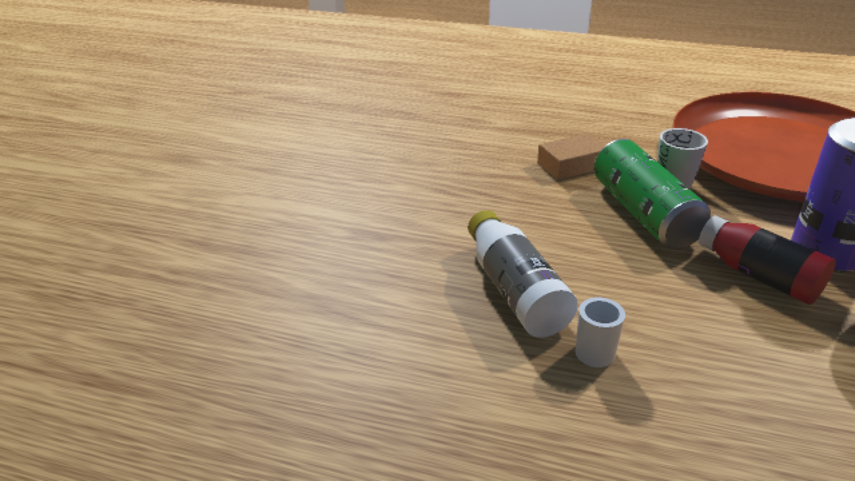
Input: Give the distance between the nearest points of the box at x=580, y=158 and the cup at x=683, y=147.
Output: 53 millimeters.
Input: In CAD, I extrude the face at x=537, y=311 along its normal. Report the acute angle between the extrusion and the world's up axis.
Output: 89°.
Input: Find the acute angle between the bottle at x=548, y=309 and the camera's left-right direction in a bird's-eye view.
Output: 70°.
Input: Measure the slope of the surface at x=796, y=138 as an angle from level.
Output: 0°.
